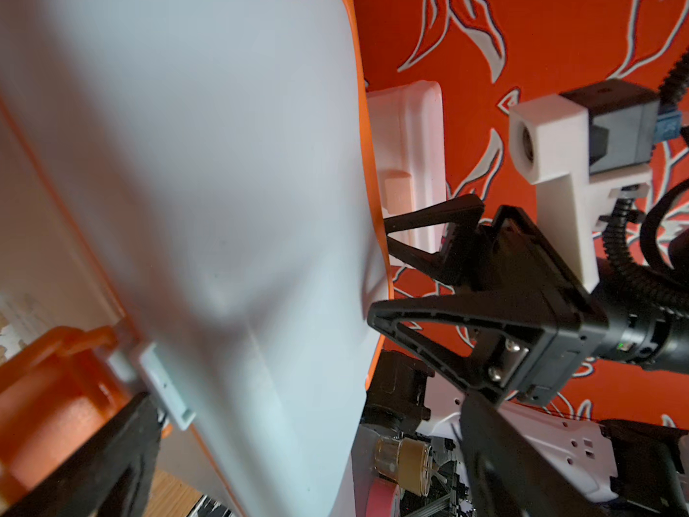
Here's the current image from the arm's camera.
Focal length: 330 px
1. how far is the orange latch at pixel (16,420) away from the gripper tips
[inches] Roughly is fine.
3
